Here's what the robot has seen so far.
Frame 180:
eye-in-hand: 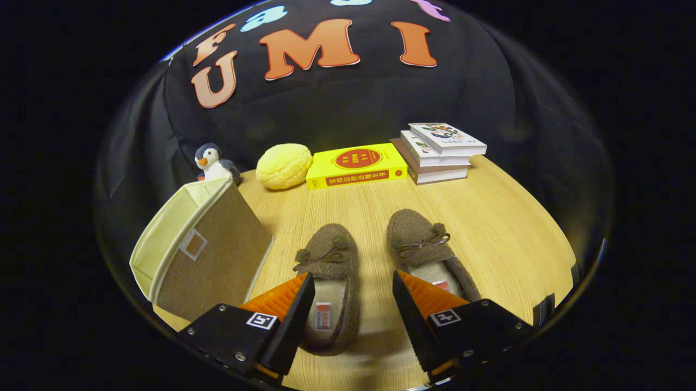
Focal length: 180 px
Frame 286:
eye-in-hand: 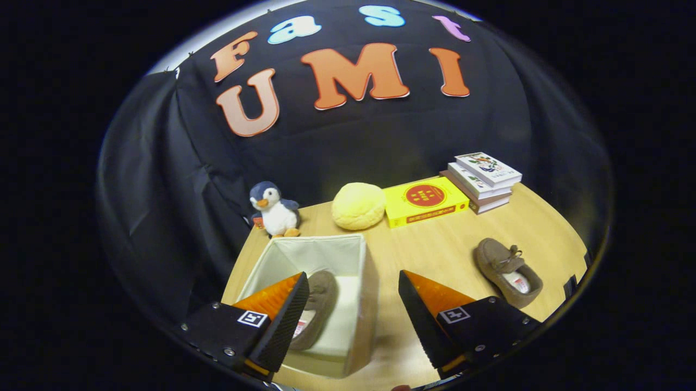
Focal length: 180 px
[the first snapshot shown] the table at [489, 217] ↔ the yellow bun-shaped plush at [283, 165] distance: 514 mm
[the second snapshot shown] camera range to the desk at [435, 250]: 398 mm
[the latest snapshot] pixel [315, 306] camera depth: 288 mm
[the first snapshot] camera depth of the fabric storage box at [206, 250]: 163 mm
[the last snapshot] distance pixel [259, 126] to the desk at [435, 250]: 803 mm
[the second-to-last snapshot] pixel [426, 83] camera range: 510 mm
